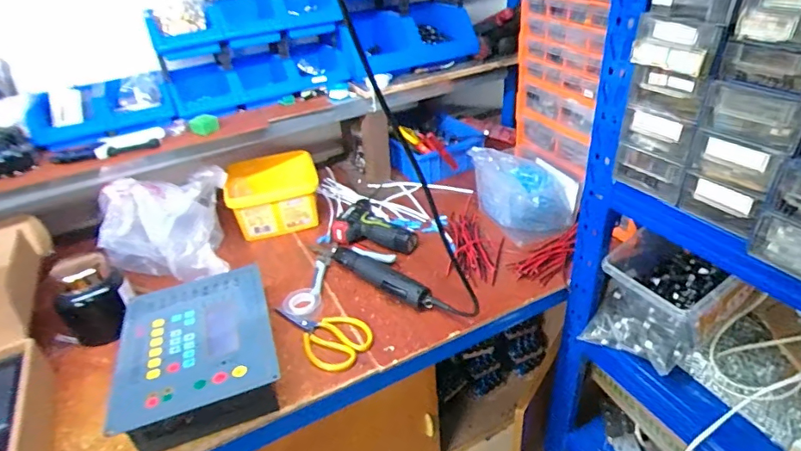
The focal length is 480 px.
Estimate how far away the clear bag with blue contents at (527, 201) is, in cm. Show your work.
Edges: (472, 148), (556, 234)
Physical size ≈ 24.0 cm
Size in the image = √((556 − 472)² + (234 − 148)²) = 120 px
Distance = focal length × physical size ÷ size in the image = 480 × 24.0 ÷ 120 = 96.0 cm
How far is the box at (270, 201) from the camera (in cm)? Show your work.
Edges: (222, 194), (316, 194)
Physical size ≈ 20.3 cm
Size in the image = 316 − 222 = 94 px
Distance = focal length × physical size ÷ size in the image = 480 × 20.3 ÷ 94 = 103.7 cm
